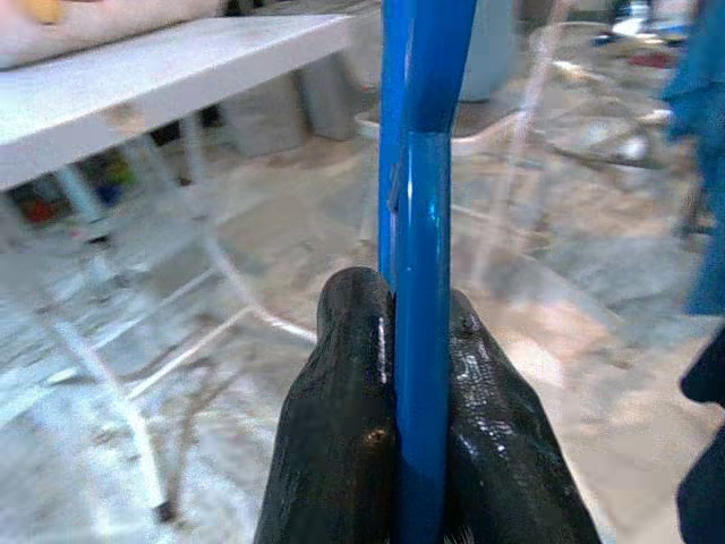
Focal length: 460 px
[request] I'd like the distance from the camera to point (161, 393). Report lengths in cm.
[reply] 105.5 cm.
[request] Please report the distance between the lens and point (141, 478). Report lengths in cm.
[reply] 89.9 cm.
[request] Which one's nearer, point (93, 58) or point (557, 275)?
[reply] Point (93, 58).
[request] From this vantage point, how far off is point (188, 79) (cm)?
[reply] 54.0 cm.
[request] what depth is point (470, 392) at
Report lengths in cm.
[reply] 6.2 cm.
